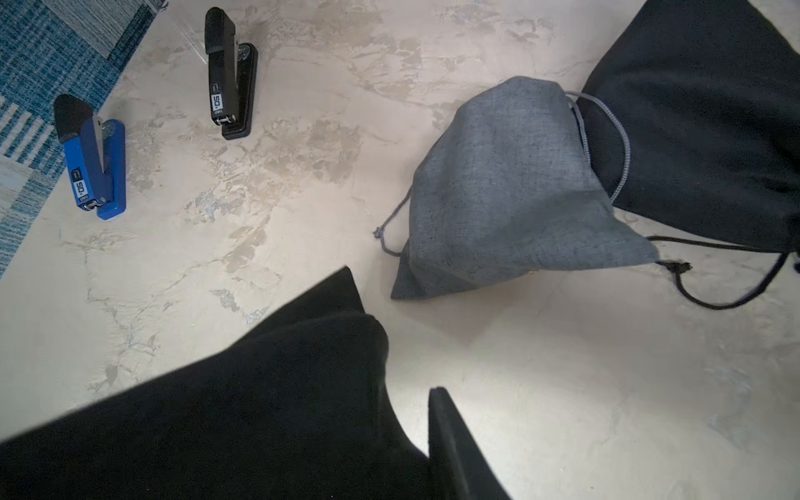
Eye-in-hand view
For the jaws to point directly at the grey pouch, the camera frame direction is up.
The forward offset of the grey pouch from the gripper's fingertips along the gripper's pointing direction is 15.5 cm.
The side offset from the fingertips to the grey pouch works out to 9.3 cm right.
